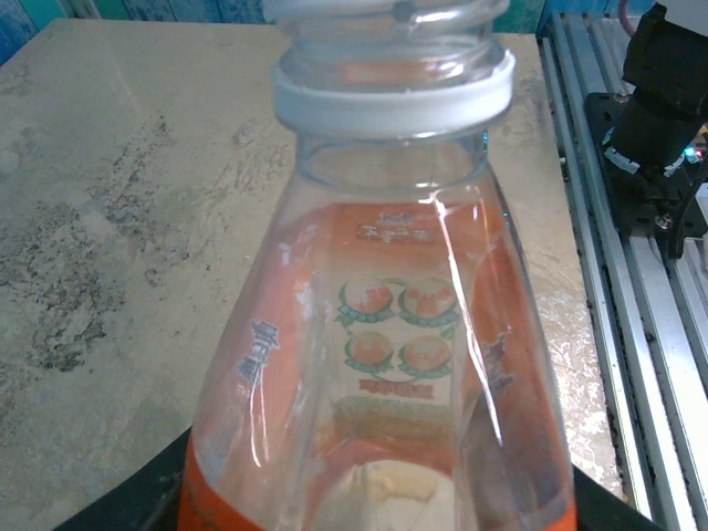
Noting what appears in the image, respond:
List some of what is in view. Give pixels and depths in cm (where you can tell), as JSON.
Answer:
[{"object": "rail", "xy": [631, 278], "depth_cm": 34.9}, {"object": "bottle", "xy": [387, 333]}]

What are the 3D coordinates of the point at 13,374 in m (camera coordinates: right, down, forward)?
(-0.253, 0.080, 0.315)

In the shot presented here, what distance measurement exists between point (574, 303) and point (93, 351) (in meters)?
0.37

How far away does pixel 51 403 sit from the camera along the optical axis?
11.88 inches

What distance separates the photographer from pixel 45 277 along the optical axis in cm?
36.6

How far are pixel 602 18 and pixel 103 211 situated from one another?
2.213 feet

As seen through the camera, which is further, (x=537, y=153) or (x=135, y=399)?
(x=537, y=153)

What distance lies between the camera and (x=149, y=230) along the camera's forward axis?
1.289ft

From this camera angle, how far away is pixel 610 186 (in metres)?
0.40

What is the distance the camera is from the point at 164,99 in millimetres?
515

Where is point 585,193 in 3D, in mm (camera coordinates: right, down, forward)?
(221, -70, 413)

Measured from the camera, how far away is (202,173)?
0.44m

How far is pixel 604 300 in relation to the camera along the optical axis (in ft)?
1.12

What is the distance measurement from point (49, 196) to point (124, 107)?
148 millimetres

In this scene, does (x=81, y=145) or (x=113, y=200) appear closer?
(x=113, y=200)

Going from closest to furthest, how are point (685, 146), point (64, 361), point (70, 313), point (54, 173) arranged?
point (64, 361), point (70, 313), point (685, 146), point (54, 173)

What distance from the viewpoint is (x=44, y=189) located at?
1.413 ft

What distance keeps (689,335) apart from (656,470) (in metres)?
0.11
